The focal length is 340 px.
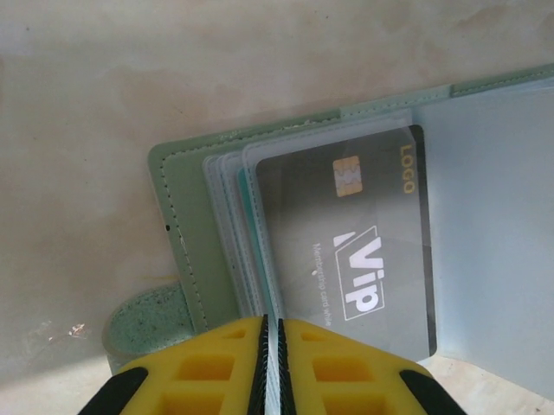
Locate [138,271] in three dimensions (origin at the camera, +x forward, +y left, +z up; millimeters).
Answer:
(99, 39, -18)

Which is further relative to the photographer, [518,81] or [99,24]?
[518,81]

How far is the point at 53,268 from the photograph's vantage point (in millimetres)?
92

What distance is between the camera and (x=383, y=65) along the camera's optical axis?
10.9 centimetres

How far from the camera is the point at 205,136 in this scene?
0.10 meters

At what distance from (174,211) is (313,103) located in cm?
5.3

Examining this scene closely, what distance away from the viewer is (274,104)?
101 mm

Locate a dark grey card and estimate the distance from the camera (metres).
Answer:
(355, 251), 0.110 metres

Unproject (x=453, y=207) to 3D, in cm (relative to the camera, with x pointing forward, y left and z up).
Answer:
(11.8, -6.4, 0.1)

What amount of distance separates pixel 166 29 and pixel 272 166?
0.04 metres

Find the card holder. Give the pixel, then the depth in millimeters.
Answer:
[186, 216], 99 millimeters

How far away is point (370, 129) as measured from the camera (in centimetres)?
10.3

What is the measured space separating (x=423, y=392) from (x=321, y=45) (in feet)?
0.30

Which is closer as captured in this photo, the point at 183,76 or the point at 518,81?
the point at 183,76

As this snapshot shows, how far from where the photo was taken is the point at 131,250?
0.10 metres

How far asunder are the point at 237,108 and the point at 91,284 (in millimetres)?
65

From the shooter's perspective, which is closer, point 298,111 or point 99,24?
point 99,24

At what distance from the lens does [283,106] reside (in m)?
0.10

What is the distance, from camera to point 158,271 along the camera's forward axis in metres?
0.10
